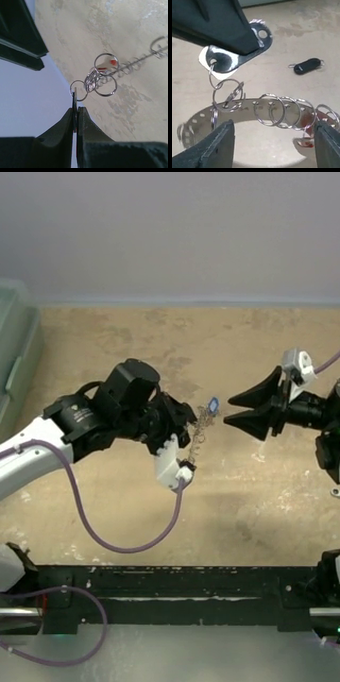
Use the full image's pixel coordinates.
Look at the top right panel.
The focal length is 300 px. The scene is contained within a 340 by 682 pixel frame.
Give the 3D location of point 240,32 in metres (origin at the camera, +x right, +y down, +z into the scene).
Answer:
(-0.009, -0.033, 0.190)

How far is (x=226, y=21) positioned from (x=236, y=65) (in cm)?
2.9

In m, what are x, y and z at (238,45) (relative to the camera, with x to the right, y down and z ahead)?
(-0.011, -0.025, 0.189)

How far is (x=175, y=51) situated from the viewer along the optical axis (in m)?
0.59

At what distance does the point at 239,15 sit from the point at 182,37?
1.57 inches

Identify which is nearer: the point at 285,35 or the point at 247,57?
the point at 247,57

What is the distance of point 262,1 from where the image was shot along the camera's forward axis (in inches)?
24.68

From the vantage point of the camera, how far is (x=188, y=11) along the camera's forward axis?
0.18 m

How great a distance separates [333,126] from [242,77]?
178mm

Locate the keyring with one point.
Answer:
(228,95)

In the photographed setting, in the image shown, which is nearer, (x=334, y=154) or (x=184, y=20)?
(x=334, y=154)

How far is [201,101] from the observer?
19.27 inches

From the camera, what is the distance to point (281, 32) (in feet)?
1.88

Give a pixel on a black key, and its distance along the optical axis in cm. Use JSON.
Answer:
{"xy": [307, 66], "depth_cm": 49.2}

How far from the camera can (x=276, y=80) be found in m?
0.49

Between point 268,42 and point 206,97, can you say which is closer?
point 268,42

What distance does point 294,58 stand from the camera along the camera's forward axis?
1.696 feet

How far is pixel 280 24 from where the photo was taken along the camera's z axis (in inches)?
23.24

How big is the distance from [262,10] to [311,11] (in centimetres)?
10.7
